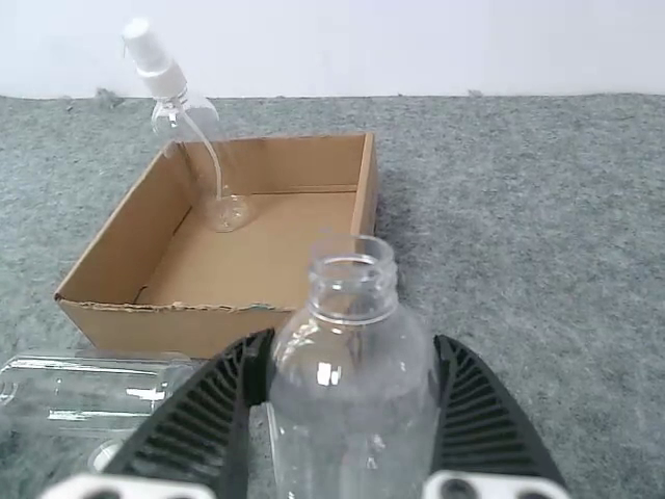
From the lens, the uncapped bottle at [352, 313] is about 11.1 centimetres away.
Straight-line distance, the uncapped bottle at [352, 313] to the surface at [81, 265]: 20.8 centimetres.
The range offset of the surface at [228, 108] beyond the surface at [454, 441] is 39.5 centimetres.
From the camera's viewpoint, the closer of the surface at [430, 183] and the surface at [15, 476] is the surface at [15, 476].
